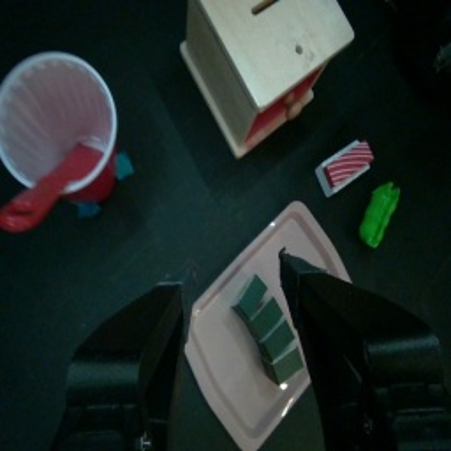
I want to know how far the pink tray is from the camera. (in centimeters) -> 34.3
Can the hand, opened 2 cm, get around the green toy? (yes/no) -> no
